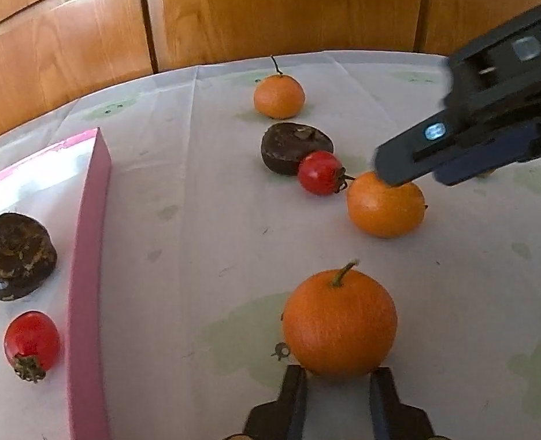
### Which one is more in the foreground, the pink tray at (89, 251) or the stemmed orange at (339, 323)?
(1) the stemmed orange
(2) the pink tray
1

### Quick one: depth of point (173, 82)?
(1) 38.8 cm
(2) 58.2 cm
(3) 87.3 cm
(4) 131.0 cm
1

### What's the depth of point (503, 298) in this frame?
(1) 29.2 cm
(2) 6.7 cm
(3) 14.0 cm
3

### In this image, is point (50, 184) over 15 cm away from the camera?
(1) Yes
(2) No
1

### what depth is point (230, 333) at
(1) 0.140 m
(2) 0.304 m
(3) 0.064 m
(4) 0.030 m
1

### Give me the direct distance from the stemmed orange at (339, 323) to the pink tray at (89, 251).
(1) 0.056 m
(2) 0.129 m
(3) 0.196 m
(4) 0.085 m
2

